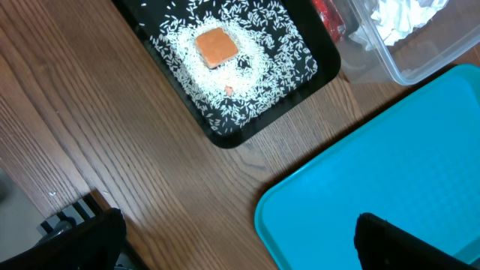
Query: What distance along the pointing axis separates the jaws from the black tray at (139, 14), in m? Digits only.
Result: 0.25
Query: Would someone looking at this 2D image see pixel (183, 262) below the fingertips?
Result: yes
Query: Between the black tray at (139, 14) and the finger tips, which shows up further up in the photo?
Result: the black tray at (139, 14)
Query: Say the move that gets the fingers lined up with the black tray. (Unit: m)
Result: left 0.12, up 0.08
